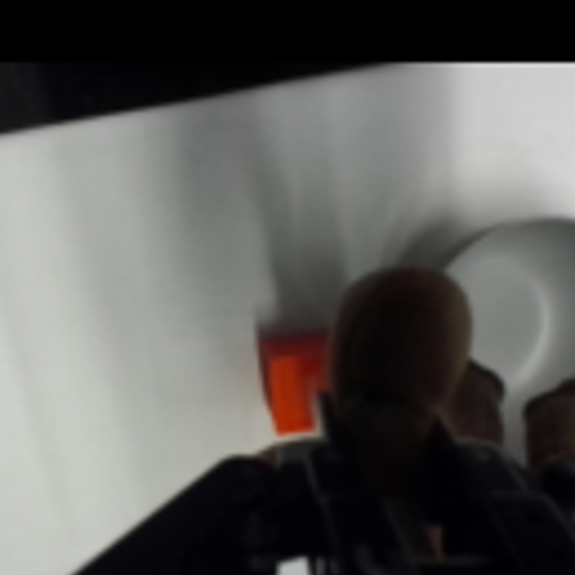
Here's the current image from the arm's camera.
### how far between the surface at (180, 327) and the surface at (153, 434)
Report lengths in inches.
3.4

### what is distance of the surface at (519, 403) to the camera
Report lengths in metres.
0.417

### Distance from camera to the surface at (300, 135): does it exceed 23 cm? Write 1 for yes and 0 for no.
1

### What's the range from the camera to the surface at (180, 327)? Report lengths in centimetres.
38.7

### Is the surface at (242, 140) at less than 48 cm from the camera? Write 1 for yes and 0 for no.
1

